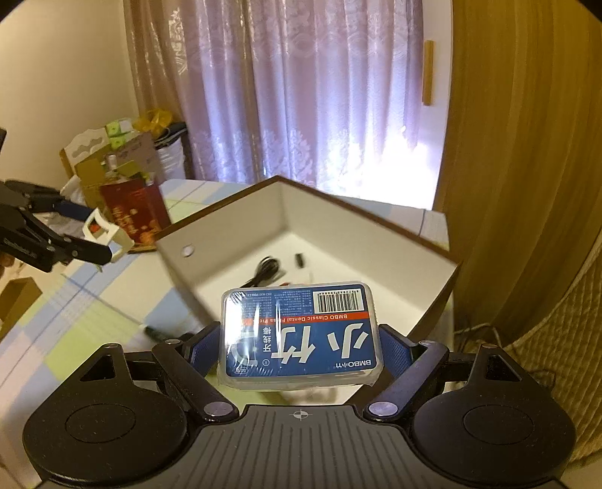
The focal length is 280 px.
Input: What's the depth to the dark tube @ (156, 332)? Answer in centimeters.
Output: Measured from the camera, the dark tube @ (156, 332) is 37.5 cm away.
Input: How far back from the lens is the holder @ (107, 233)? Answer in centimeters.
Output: The estimated depth of the holder @ (107, 233) from the camera is 22.4 cm.
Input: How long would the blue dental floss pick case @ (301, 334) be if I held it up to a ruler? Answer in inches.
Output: Taking its longest dimension, the blue dental floss pick case @ (301, 334) measures about 2.8 in.
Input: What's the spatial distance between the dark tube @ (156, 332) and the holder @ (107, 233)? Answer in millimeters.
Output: From the dark tube @ (156, 332) to the holder @ (107, 233) it is 205 mm.
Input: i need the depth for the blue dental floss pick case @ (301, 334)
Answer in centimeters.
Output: The blue dental floss pick case @ (301, 334) sits 12.1 cm from the camera.
